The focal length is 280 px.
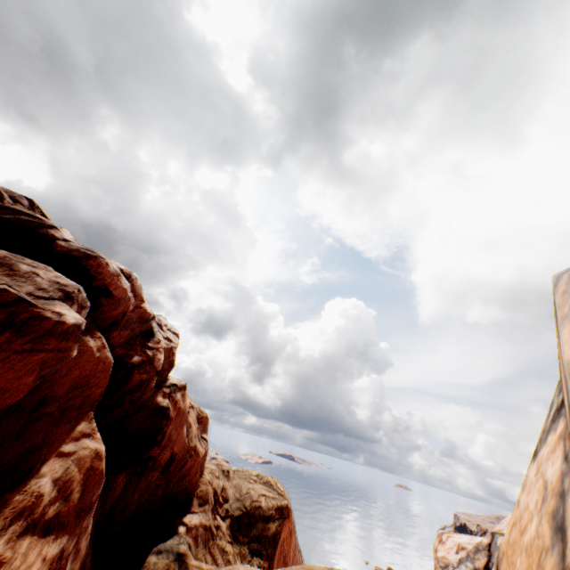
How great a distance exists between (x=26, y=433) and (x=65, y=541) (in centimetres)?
278

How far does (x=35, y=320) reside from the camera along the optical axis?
19.1ft

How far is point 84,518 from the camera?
26.3 feet

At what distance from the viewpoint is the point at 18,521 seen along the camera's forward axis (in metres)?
5.91

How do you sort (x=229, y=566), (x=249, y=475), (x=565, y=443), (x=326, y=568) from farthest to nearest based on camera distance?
1. (x=249, y=475)
2. (x=229, y=566)
3. (x=326, y=568)
4. (x=565, y=443)

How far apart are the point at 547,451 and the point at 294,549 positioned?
2021 cm

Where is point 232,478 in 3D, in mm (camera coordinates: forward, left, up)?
(21500, 3930, -14613)

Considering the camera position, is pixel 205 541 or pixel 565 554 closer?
pixel 565 554

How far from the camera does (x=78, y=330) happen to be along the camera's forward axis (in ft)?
22.8

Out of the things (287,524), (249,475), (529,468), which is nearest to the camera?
(529,468)

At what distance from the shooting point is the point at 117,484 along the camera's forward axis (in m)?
11.3

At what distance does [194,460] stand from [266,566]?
7.06m

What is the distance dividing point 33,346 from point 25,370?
0.49 metres

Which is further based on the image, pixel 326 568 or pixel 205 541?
pixel 205 541

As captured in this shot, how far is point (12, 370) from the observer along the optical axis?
560 cm

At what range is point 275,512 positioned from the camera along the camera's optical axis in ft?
62.0

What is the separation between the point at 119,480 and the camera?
11484 millimetres

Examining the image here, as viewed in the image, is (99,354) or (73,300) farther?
(99,354)

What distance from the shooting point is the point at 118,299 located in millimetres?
10742

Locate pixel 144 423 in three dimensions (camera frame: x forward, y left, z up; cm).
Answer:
(1280, 630, -622)

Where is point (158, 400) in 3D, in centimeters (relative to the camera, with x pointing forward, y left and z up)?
(1370, 606, -554)

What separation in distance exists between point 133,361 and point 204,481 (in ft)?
34.1

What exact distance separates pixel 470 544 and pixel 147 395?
3710 centimetres
